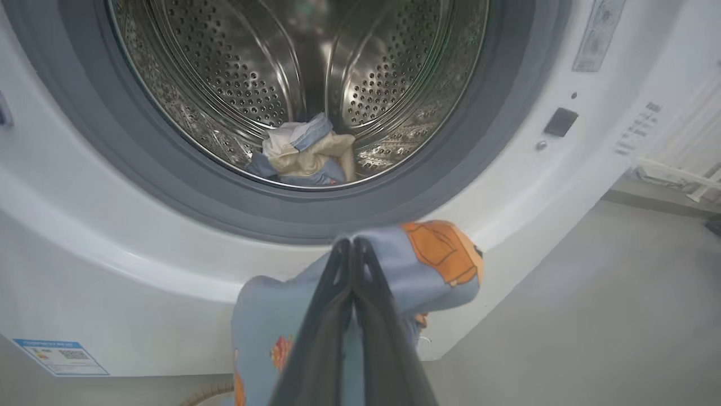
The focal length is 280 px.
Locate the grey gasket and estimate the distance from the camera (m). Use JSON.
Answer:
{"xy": [169, 180], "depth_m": 0.218}

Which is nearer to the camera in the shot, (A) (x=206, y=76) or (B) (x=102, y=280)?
(B) (x=102, y=280)

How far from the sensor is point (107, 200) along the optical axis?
21.7 centimetres

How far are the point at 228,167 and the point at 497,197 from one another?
284 millimetres

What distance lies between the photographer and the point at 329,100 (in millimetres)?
536

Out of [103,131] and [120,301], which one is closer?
[103,131]

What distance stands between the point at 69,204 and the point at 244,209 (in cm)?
13.4

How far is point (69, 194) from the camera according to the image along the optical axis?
0.678 feet

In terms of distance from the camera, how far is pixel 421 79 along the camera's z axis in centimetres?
54.1

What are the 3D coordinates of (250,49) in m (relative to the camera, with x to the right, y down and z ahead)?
(-0.188, -0.289, 0.470)

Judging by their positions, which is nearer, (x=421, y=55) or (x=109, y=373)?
(x=109, y=373)

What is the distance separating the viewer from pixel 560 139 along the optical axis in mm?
244

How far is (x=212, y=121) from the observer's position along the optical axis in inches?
19.39

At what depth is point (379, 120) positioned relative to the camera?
22.84 inches

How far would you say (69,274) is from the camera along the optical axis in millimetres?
241

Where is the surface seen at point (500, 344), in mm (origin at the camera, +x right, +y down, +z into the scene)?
(319, 291, 617)

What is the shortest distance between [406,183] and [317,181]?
0.385ft

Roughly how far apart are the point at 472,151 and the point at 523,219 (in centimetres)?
10.4
